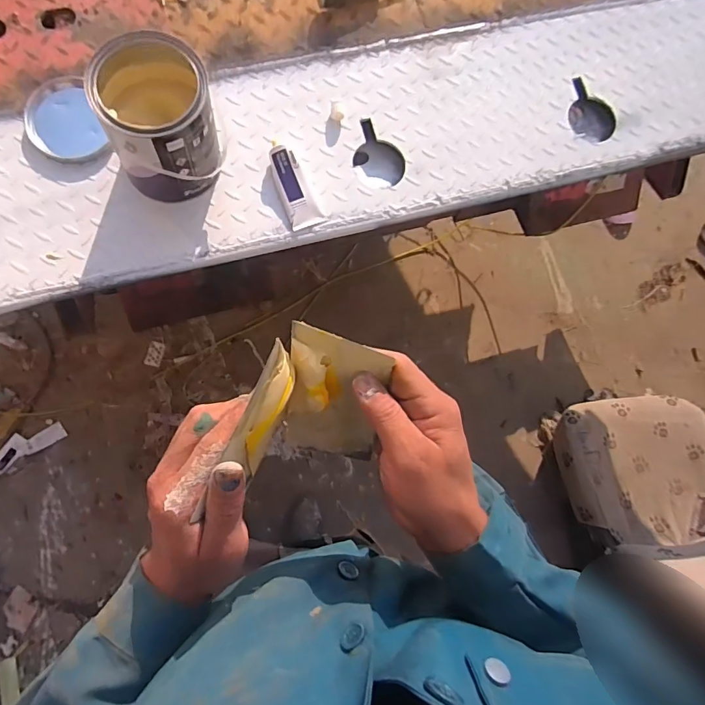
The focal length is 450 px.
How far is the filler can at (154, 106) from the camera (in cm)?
64.3
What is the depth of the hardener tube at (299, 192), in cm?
71.1
